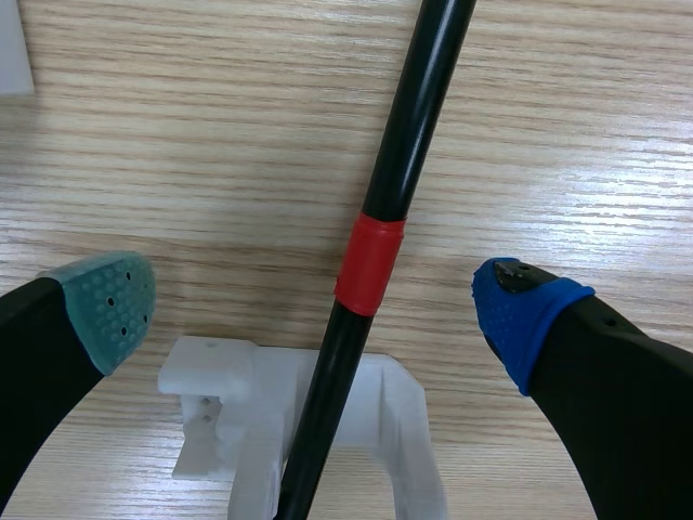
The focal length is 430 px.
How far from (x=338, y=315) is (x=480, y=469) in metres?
0.116

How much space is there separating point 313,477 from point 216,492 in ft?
0.275

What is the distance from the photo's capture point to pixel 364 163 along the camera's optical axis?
123mm

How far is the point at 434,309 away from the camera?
5.70 inches

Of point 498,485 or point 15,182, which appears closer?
point 15,182

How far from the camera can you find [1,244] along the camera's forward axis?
130 millimetres

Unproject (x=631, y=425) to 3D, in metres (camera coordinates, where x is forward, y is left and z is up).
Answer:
(0.067, -0.044, -0.027)

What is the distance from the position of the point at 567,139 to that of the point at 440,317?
68 millimetres

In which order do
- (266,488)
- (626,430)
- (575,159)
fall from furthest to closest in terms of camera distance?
(575,159) → (266,488) → (626,430)

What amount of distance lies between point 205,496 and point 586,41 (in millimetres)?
215

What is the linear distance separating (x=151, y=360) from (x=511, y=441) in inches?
5.69

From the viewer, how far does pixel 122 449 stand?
0.168 m

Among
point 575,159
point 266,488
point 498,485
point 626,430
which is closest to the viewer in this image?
point 626,430

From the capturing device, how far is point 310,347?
0.490 ft

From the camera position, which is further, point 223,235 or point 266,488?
point 223,235

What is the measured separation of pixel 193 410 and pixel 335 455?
61 mm

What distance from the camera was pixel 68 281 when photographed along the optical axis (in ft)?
0.273

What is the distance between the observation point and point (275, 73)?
11.2 centimetres

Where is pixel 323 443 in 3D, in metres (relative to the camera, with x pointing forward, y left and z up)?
(0.119, 0.009, -0.053)

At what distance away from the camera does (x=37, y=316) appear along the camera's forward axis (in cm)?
7.7

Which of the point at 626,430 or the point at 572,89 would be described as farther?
the point at 572,89

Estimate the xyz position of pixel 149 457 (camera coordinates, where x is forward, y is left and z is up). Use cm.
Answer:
(17.0, 8.3, -8.1)

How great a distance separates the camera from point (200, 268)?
135mm
